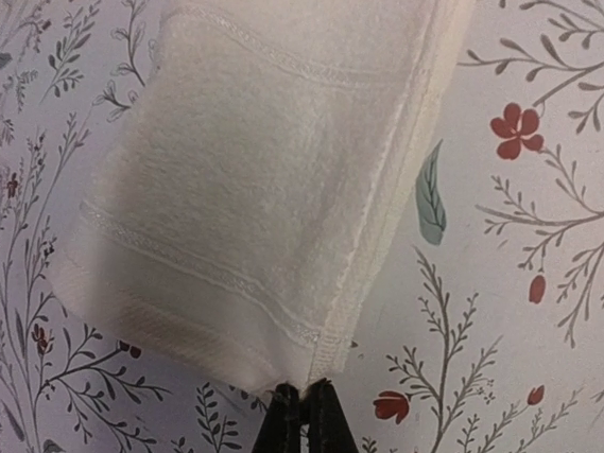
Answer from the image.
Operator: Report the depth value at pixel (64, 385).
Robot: approximately 14.9 cm
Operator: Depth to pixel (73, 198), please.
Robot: approximately 14.8 cm
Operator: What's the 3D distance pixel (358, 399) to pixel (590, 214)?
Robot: approximately 9.8 cm
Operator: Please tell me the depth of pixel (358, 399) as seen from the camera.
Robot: approximately 11.0 cm
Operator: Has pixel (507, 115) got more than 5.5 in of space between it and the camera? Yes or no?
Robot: no
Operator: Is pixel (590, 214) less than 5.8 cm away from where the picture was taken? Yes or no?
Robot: no
